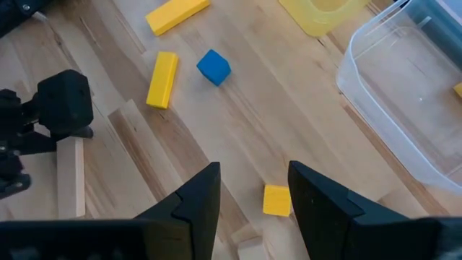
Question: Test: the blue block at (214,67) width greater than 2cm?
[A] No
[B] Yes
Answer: B

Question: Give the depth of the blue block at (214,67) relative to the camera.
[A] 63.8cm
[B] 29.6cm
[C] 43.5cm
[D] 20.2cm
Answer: B

